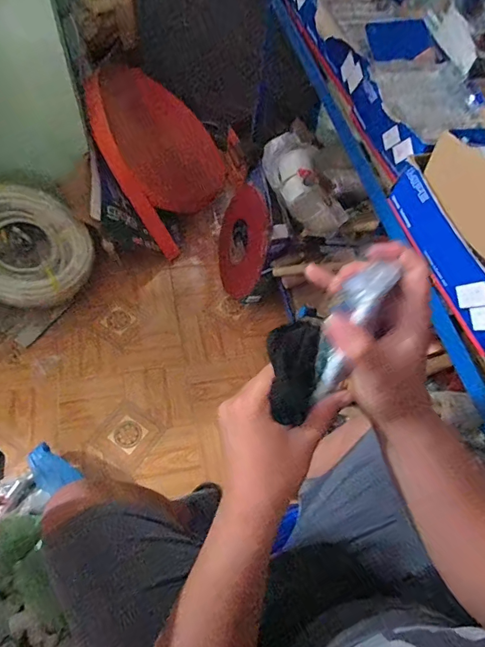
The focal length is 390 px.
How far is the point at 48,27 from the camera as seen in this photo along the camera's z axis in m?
1.030

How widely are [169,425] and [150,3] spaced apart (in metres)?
1.567

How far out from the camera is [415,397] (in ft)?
1.062

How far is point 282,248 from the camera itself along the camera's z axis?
1.188 meters

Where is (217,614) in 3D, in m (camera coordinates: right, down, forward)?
(-0.020, 0.231, 0.298)

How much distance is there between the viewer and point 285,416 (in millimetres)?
319

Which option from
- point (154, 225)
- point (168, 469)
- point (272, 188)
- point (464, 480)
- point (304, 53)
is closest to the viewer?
point (464, 480)

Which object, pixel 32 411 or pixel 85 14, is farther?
pixel 85 14

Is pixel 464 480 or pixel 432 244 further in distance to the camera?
pixel 432 244

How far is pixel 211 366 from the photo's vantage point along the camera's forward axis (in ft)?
4.081

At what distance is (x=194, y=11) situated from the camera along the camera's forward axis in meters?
1.519

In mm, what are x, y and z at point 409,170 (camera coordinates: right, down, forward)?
(239, -219, 604)

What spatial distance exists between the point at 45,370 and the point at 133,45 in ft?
4.575

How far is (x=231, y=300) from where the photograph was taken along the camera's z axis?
4.681 feet

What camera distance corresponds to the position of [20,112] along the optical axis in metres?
1.138

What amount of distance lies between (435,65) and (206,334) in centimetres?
88.8

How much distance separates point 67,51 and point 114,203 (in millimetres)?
415

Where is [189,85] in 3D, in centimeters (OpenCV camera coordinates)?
(-22.3, -97.4, 168.2)

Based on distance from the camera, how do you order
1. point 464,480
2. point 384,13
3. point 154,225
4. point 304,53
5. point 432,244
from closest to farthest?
point 464,480, point 432,244, point 384,13, point 304,53, point 154,225

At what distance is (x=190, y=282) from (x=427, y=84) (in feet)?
3.002

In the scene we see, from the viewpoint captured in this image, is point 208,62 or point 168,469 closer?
point 168,469

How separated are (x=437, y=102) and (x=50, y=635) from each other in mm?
1031

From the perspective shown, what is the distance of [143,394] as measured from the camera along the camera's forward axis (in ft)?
3.961
